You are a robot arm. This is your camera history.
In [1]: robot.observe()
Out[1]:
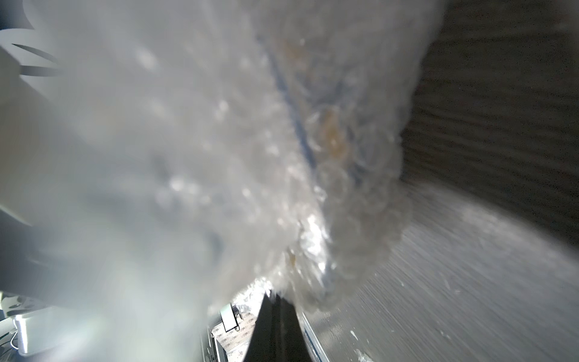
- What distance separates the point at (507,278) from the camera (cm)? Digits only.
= 6.7
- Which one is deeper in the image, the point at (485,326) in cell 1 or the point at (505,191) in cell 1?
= point at (485,326) in cell 1
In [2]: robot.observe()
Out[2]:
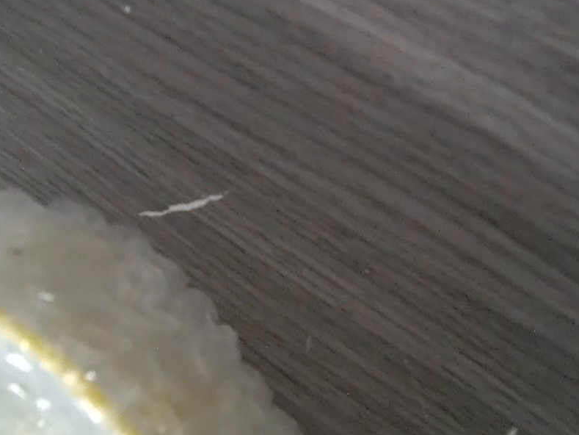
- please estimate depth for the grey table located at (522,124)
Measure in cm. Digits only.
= 8.5
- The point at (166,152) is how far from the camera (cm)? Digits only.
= 11.1
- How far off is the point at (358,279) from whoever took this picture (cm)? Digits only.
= 9.8
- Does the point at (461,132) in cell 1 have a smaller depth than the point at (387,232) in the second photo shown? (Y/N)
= Y.
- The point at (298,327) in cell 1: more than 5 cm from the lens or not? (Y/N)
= Y.
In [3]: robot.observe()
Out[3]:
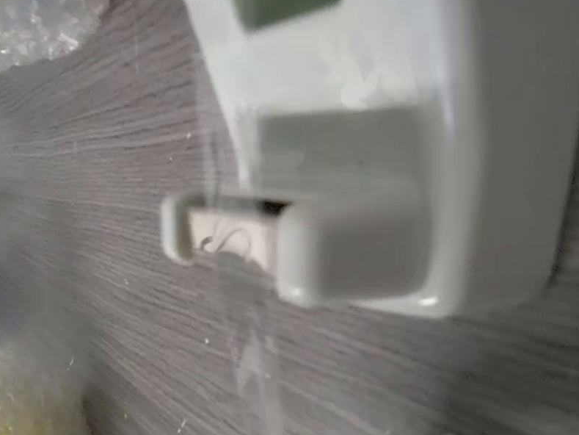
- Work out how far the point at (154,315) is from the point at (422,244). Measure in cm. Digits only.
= 15.7
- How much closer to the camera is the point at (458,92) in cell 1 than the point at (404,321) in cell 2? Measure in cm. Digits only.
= 3.4
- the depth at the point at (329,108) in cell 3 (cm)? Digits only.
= 6.9
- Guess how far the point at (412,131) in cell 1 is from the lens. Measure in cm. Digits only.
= 8.0
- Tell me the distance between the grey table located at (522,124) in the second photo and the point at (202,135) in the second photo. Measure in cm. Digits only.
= 6.2
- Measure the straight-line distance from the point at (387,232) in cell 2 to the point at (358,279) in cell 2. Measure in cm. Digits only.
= 1.1
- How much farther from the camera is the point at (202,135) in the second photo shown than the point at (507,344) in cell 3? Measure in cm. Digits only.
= 2.5
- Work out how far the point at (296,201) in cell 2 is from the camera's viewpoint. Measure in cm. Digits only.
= 10.1
